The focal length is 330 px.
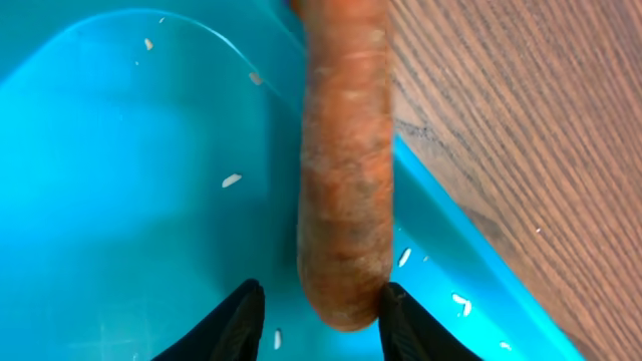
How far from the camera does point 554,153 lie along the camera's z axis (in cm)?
12.8

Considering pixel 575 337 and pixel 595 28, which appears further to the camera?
pixel 575 337

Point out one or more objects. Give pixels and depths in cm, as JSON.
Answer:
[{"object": "teal tray", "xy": [119, 181], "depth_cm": 9.5}, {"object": "carrot", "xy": [345, 150], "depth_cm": 8.1}, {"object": "wooden table", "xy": [502, 150], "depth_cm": 12.3}]

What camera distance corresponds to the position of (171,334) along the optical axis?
0.346ft

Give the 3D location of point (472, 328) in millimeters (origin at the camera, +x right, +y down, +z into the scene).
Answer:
(61, 59, 131)

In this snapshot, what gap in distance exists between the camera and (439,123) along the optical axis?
4.56 inches

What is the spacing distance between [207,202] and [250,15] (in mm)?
55

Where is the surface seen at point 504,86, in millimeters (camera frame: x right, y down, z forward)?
(67, -35, 119)

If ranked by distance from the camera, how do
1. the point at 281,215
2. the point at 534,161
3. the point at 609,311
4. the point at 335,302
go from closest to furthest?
the point at 335,302
the point at 281,215
the point at 534,161
the point at 609,311

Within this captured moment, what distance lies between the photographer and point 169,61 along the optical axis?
0.093 metres

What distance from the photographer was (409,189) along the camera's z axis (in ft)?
0.343

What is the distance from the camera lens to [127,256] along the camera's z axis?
0.324 feet

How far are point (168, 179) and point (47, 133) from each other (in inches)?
1.32

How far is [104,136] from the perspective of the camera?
0.092m

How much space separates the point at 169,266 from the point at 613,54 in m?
0.182

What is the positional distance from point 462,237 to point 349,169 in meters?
0.054

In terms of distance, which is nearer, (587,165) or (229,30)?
(229,30)

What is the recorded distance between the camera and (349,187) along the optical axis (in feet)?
0.268
